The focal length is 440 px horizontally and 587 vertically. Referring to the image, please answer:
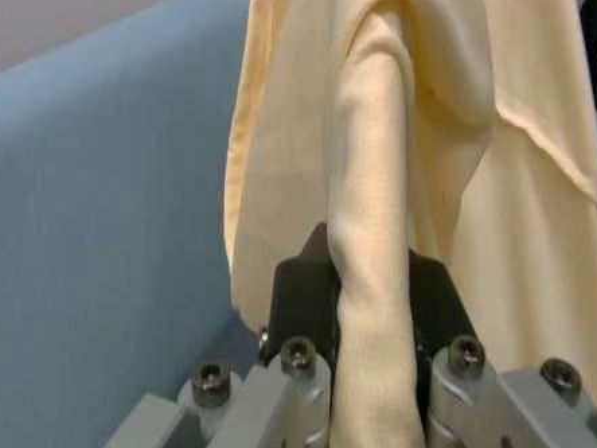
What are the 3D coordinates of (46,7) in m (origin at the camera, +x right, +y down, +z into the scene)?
(-0.326, -0.210, 0.581)

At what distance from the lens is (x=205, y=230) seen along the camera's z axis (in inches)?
27.71

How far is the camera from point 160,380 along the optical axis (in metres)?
0.666

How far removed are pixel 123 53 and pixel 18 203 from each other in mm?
201

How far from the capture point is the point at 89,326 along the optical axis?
56.7cm

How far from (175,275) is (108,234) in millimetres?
120

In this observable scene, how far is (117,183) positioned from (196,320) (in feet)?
0.718

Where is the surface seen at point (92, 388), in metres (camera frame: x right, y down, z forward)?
(-0.277, 0.165, 0.579)

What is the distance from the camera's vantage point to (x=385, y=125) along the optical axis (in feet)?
0.364

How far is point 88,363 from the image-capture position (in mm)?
571

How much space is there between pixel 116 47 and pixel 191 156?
149 millimetres

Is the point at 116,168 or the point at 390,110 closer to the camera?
the point at 390,110

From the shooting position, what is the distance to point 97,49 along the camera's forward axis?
0.579 m

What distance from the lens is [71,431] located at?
56.2 centimetres

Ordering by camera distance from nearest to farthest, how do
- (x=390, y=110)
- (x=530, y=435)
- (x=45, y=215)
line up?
(x=530, y=435)
(x=390, y=110)
(x=45, y=215)

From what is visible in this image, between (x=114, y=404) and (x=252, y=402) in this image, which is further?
(x=114, y=404)

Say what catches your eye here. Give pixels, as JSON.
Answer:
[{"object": "garment", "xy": [373, 337]}]

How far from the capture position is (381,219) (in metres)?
0.106
